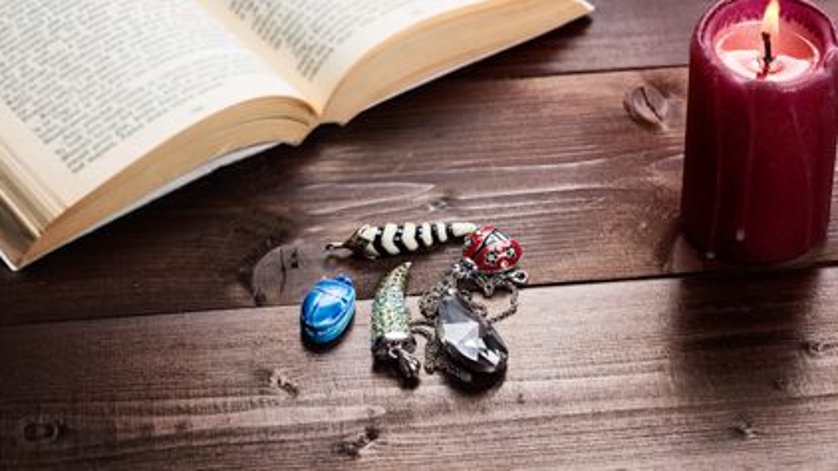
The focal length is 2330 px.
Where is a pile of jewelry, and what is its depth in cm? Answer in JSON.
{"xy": [437, 307], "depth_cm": 91.1}
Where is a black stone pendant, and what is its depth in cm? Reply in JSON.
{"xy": [469, 340], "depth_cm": 88.8}
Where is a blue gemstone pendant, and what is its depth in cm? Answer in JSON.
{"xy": [328, 311], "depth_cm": 90.0}
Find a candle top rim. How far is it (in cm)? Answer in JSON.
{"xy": [789, 14], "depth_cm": 88.3}
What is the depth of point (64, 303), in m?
0.930
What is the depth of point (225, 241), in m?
0.953
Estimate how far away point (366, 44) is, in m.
0.987
